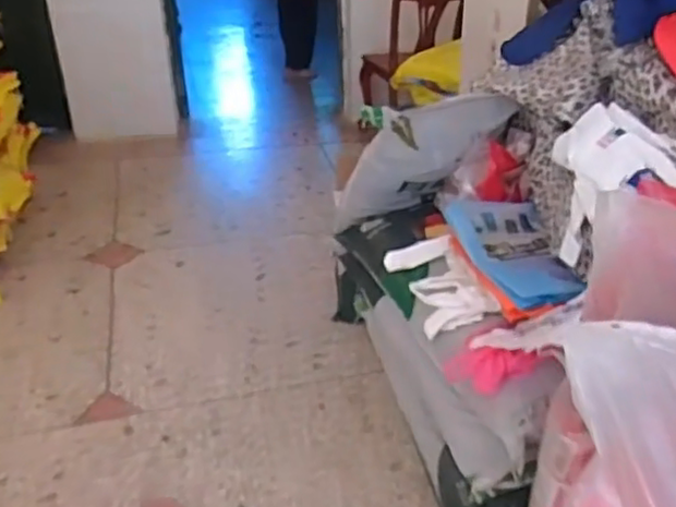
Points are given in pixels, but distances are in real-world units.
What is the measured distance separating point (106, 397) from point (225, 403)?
0.936 feet

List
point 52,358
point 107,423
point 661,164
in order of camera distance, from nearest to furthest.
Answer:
point 661,164, point 107,423, point 52,358

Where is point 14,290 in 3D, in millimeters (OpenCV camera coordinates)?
(-901, 107, 2236)

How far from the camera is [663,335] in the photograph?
2.726 feet

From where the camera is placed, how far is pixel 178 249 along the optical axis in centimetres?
238.9

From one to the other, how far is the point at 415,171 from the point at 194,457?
32.20 inches

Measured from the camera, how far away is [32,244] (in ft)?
8.068

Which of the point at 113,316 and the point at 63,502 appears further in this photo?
the point at 113,316

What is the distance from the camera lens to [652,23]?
4.482 ft

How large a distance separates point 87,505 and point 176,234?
1.041 meters

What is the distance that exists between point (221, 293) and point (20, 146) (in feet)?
3.387

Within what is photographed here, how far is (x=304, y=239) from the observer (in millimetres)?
2347

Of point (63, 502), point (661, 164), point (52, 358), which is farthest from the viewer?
point (52, 358)

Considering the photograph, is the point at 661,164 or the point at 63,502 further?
the point at 63,502

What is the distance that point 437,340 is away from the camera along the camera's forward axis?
146.9 centimetres

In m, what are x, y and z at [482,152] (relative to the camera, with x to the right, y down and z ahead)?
(0.332, -0.231, 1.597)

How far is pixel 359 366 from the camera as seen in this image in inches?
74.74

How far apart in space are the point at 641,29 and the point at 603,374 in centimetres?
89.5

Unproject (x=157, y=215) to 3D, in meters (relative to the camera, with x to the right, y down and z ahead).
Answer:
(-0.593, -0.130, 2.579)

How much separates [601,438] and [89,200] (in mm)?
2243

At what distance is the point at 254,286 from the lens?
218.7 cm

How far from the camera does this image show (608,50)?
1423 mm

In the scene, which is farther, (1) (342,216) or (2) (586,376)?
(1) (342,216)
